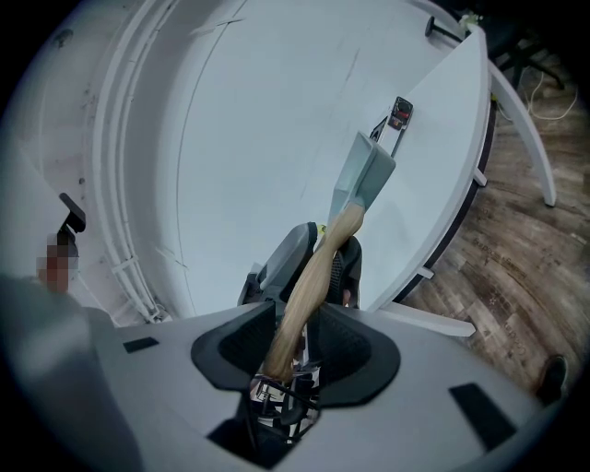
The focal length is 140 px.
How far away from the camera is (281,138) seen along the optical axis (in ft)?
2.322

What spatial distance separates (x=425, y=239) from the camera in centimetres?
20.2

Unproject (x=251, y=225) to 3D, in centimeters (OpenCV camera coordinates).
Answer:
(-31.8, -7.9, 95.8)

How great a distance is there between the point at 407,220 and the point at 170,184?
1650 mm

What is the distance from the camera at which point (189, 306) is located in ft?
5.732

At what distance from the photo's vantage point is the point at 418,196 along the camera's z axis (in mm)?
256

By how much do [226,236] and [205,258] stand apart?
0.419 m

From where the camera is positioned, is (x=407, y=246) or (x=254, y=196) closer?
(x=407, y=246)

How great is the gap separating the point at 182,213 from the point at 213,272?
63.4cm

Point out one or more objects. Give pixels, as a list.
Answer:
- pan (364,175)
- handle (313,277)

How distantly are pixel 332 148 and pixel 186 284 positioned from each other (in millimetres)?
2119

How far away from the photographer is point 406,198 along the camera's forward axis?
304mm

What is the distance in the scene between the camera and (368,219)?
1.736ft

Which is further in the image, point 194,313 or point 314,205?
point 194,313

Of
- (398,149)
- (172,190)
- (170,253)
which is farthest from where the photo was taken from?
(170,253)

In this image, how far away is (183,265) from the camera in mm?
1353

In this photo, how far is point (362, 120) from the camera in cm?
57.4

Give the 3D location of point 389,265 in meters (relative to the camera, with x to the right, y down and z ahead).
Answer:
(0.216, 0.066, 0.286)
